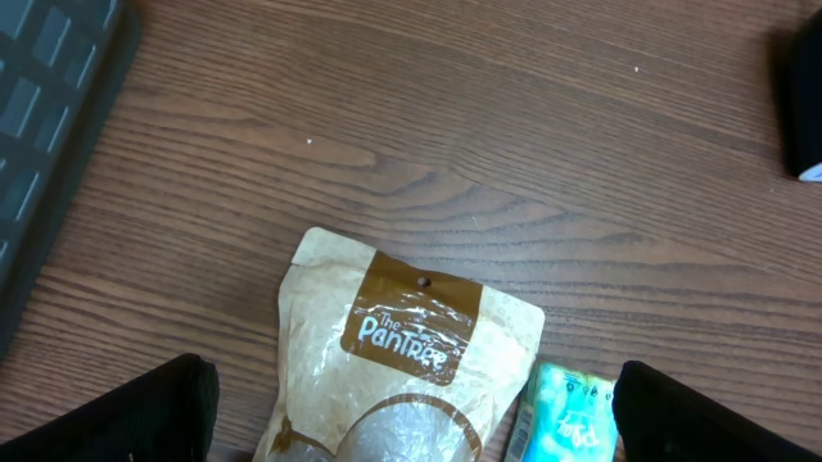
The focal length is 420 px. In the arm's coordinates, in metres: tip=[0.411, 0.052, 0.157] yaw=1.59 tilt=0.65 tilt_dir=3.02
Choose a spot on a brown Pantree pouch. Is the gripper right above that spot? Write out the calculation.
Brown Pantree pouch: at (409, 344)
Going straight down, the gripper lands at: (384, 338)
Gap right in the picture ≈ 0.013 m
Gap up in the picture ≈ -0.003 m
Picture right, in the arm's axes = (cos(yaw), sin(yaw)) = (cos(1.59), sin(1.59)) = (-0.019, 1.000)
Picture up, in the arm's axes = (-sin(yaw), cos(yaw)) = (-1.000, -0.019)
Move = gap right * picture right + gap up * picture up = 0.013 * (-0.019, 1.000) + (-0.003) * (-1.000, -0.019) = (0.003, 0.013) m
Goal = tip + move = (0.411, 0.052) + (0.003, 0.013) = (0.414, 0.065) m
Length of the move = sqrt(0.003^2 + 0.013^2) = 0.013 m
Lined up (within 0.02 m)? 0.013 < 0.02, so yes
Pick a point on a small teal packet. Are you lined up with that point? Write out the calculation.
Small teal packet: at (567, 431)
Going straight down, the gripper lands at: (384, 338)
Gap right in the picture ≈ 0.101 m
Gap up in the picture ≈ -0.051 m
Picture right, in the arm's axes = (cos(yaw), sin(yaw)) = (cos(1.59), sin(1.59)) = (-0.019, 1.000)
Picture up, in the arm's axes = (-sin(yaw), cos(yaw)) = (-1.000, -0.019)
Move = gap right * picture right + gap up * picture up = 0.101 * (-0.019, 1.000) + (-0.051) * (-1.000, -0.019) = (0.049, 0.102) m
Goal = tip + move = (0.411, 0.052) + (0.049, 0.102) = (0.460, 0.154) m
Length of the move = sqrt(0.049^2 + 0.102^2) = 0.113 m
Lined up (within 0.02 m)? 0.113 >= 0.02, so no
